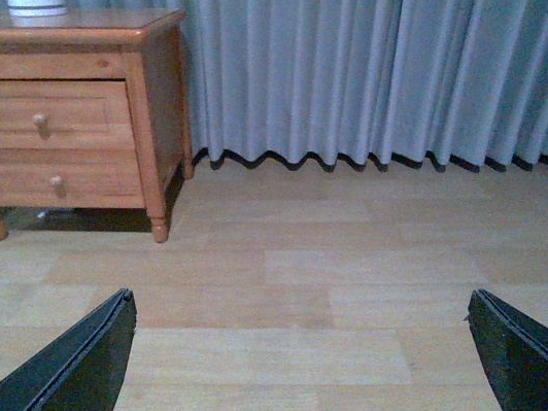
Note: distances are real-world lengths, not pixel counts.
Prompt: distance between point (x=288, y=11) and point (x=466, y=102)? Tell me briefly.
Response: The 3D distance between point (x=288, y=11) and point (x=466, y=102) comes to 61.0 cm.

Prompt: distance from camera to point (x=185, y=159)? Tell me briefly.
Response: Point (x=185, y=159) sits 131.0 cm from the camera.

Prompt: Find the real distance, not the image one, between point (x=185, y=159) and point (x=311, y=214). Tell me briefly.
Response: The distance separating point (x=185, y=159) and point (x=311, y=214) is roughly 44.7 cm.

